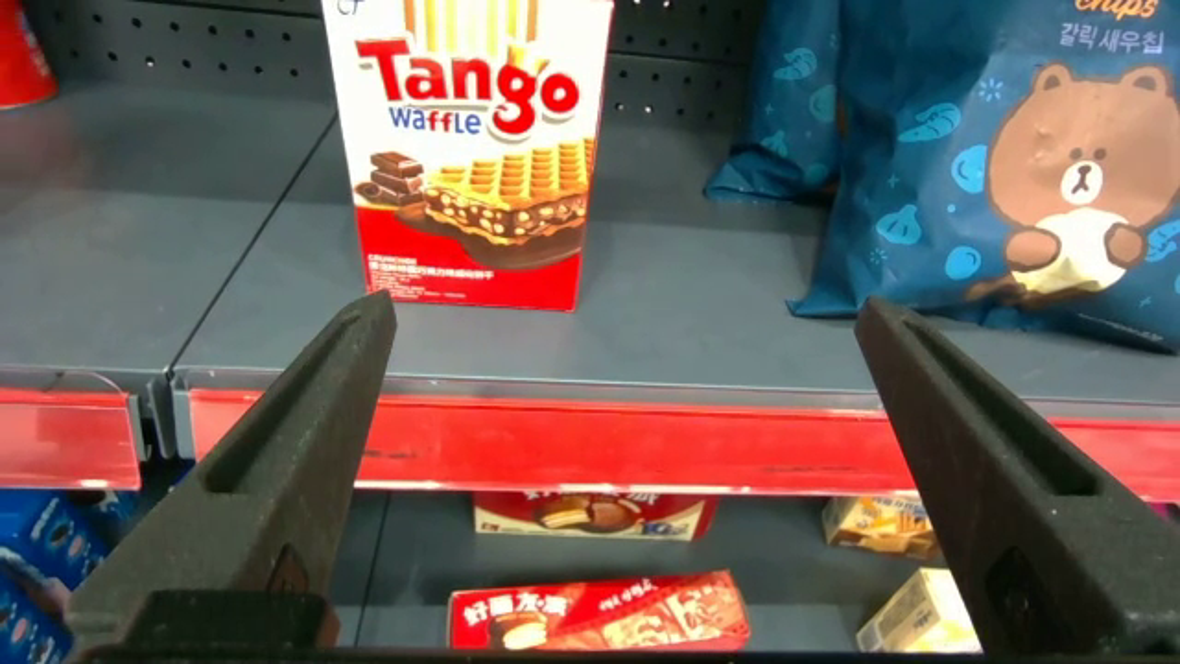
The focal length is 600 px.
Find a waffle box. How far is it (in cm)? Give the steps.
Location: (535, 513)
Opposite edges: (474, 509), (710, 518)
Size in the image = sqrt((710 - 474)**2 + (518 - 509)**2) = 236 px
Actual size ~ 26.9 cm
Distance from the camera = focal length * actual size / size in the image = 600 * 26.9 / 236 = 68.4 cm
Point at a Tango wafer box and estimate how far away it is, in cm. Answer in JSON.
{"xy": [469, 74], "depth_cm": 24.0}
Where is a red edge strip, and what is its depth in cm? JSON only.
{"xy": [465, 443], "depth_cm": 27.4}
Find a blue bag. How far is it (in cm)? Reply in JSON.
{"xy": [1005, 224], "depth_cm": 28.8}
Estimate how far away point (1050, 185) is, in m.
0.282
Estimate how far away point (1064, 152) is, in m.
0.276
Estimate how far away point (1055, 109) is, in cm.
27.0
